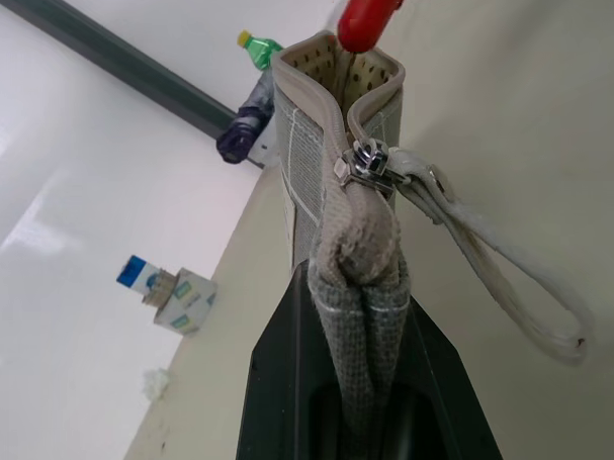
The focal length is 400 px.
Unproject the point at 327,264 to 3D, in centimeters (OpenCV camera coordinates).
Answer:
(0.3, 0.5, 6.1)

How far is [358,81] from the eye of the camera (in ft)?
0.506

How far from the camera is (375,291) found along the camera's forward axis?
0.061 metres

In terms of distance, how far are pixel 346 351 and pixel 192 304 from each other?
1.774 ft

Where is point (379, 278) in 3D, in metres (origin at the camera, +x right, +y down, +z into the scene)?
(0.011, 0.008, 0.062)

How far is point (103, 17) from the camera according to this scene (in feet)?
2.998

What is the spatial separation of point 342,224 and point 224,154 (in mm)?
581

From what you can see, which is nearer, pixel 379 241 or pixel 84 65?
pixel 379 241

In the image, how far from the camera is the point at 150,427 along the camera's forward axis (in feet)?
1.775

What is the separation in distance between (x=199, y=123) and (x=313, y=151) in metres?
0.942

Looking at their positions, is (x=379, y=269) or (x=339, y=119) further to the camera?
(x=339, y=119)

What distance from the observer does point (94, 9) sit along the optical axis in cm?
90.6

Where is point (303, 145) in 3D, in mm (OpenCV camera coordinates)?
(-1, -26, 123)

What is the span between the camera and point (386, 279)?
0.062 meters

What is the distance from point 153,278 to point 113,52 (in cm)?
62.5

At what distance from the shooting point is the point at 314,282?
63 mm

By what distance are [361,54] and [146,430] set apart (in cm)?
59.0

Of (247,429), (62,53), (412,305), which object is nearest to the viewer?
(247,429)

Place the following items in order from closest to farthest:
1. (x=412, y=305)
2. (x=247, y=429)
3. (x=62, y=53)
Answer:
(x=247, y=429), (x=412, y=305), (x=62, y=53)

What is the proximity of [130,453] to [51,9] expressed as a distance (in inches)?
35.85

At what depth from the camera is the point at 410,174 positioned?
0.256ft

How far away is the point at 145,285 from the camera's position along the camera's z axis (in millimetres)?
558
